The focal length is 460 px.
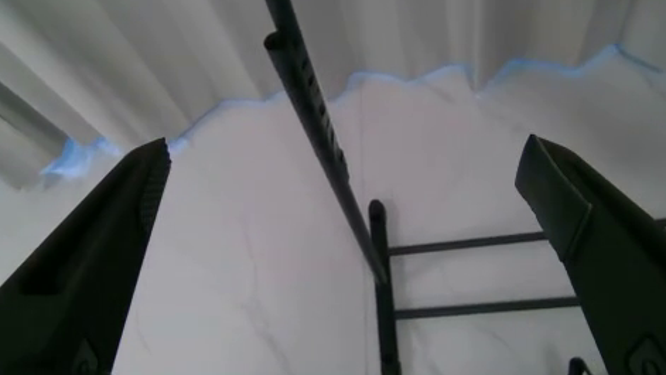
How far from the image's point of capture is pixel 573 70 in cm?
116.7

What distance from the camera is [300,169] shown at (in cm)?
119.9

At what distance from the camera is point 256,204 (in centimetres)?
117.9

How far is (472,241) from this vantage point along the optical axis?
102.0 cm

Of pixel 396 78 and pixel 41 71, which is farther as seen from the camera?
pixel 396 78

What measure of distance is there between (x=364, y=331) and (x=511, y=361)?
0.942ft

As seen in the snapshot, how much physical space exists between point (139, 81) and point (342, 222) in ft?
2.214

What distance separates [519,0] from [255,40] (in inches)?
25.26

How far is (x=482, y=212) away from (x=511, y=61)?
442mm

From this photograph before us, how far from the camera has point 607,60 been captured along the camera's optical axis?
3.793 feet

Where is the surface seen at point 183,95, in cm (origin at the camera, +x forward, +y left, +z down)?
(133.5, 44.9, -27.3)

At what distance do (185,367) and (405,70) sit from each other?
36.13 inches

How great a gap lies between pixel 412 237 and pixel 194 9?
0.761m

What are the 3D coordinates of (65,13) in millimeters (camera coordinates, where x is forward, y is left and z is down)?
(1016, 627, -407)

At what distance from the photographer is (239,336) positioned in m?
1.034

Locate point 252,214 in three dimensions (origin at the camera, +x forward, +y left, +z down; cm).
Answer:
(116.9, 20.9, 6.9)

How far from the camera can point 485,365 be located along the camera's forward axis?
3.000 feet

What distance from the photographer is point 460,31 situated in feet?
3.880

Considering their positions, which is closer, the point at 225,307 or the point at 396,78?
the point at 225,307

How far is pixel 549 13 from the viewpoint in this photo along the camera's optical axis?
1.103 metres

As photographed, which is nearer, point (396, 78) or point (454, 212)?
point (454, 212)
